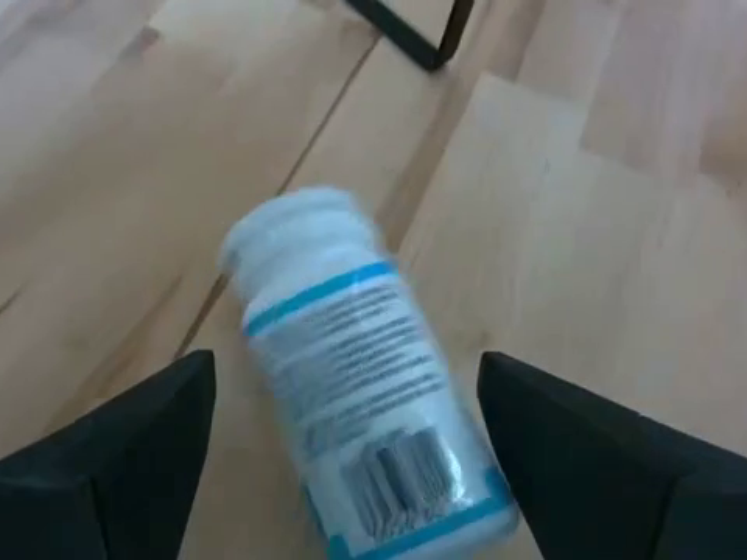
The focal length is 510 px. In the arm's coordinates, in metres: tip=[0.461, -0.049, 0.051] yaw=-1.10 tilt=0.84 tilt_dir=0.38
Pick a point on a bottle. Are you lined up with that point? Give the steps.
Bottle: at (357, 395)
Where the gripper would land, going straight down: (350, 372)
Offset right in the picture ≈ -0.003 m
Offset up in the picture ≈ -0.011 m
Picture right, in the arm's axes = (cos(yaw), sin(yaw)) = (cos(-1.10), sin(-1.10)) = (0.454, -0.891)
Picture up, in the arm's axes = (-sin(yaw), cos(yaw)) = (0.891, 0.454)
Move = offset right × picture right + offset up × picture up = -0.003 × (0.454, -0.891) + (-0.011) × (0.891, 0.454) = (-0.011, -0.002) m
Goal = tip + move = (0.461, -0.049) + (-0.011, -0.002) = (0.450, -0.051) m
Distance to move = √((-0.011)² + (-0.002)²) = 0.011 m
Lined up (within 0.02 m)? 0.011 < 0.02, so yes
